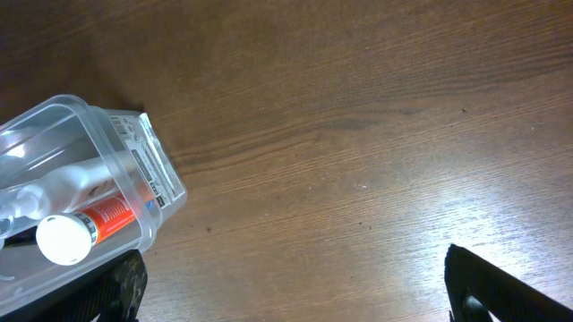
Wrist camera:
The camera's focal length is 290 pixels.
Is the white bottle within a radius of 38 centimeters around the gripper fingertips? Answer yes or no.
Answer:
yes
